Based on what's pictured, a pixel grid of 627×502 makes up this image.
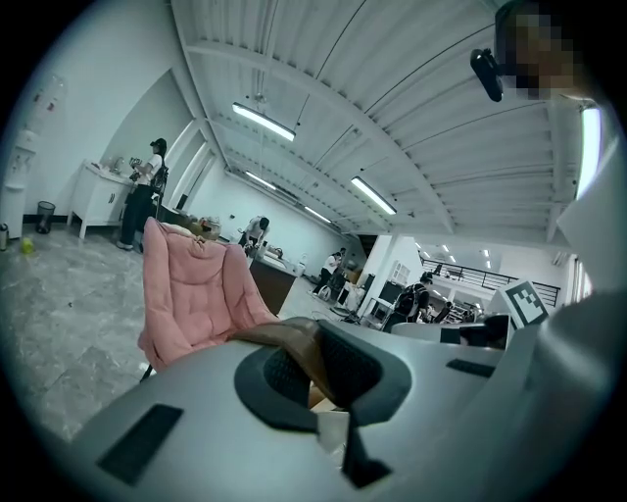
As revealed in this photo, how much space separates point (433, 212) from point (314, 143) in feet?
8.785

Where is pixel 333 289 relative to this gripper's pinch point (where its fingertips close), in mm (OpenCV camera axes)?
(623, 1157, 4129)

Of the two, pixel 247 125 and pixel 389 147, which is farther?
pixel 247 125

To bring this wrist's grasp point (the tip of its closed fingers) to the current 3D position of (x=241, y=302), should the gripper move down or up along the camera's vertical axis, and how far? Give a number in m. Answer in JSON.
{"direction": "down", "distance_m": 0.261}

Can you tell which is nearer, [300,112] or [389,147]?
[389,147]

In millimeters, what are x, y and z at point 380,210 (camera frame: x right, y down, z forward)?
(1785, -1004, 3594)

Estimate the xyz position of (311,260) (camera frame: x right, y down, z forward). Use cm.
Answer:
(-3.6, 37.9, 479.0)

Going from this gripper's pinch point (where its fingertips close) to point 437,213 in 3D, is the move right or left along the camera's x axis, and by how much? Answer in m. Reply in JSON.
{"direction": "right", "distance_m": 2.211}

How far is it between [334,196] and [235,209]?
3027 mm

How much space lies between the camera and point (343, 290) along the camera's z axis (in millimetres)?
3893

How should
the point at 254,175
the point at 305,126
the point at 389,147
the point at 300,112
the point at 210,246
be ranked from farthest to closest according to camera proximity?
the point at 254,175, the point at 305,126, the point at 300,112, the point at 389,147, the point at 210,246

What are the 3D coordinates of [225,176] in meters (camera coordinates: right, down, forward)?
(-2.695, -2.245, 3.978)

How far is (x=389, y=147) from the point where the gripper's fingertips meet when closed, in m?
2.235

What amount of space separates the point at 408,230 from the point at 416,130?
261.5cm

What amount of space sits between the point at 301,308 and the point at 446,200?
3284mm

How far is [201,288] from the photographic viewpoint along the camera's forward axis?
2.139ft

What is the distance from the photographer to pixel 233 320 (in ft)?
2.411

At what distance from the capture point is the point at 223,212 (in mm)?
4118

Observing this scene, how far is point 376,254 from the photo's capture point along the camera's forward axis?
14.154 feet

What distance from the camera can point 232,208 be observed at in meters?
4.174

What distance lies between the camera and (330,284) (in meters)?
4.303

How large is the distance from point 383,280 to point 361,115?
11.629ft

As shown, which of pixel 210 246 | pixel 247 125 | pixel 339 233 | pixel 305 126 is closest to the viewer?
pixel 210 246

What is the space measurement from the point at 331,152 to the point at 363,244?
315.9cm

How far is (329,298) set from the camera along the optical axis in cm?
408.6

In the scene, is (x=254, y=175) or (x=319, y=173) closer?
(x=319, y=173)

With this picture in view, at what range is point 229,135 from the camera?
9.794 feet
